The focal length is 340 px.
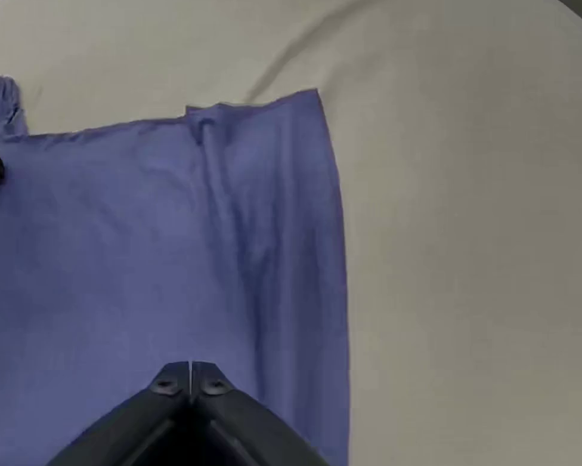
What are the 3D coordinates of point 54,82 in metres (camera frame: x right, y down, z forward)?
(-0.321, -0.219, 0.362)

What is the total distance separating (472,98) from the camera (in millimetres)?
316

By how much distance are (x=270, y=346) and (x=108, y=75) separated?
37.7cm

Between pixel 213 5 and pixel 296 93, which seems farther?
pixel 213 5

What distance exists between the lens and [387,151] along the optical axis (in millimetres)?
284

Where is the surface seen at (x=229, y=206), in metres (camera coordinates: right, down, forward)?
(-0.046, -0.020, 0.254)

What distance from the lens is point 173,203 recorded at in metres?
0.256

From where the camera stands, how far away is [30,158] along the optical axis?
0.921ft

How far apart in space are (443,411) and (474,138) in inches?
9.07

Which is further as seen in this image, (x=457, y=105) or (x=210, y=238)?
(x=457, y=105)

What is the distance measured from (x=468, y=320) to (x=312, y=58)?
29.3 cm

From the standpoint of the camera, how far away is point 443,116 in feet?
0.997

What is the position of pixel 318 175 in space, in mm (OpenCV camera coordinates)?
(22, -45, 270)

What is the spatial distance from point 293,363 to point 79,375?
150mm

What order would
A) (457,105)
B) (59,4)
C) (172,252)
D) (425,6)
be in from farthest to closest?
(59,4)
(425,6)
(457,105)
(172,252)

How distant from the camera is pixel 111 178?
26.7 cm

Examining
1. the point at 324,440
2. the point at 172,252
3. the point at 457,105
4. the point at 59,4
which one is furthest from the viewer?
the point at 59,4

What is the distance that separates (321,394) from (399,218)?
137 mm

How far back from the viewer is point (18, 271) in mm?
225

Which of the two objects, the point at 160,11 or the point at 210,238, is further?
the point at 160,11

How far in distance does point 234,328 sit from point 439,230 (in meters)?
0.168

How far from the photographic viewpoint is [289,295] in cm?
22.8

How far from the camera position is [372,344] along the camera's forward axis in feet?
0.708
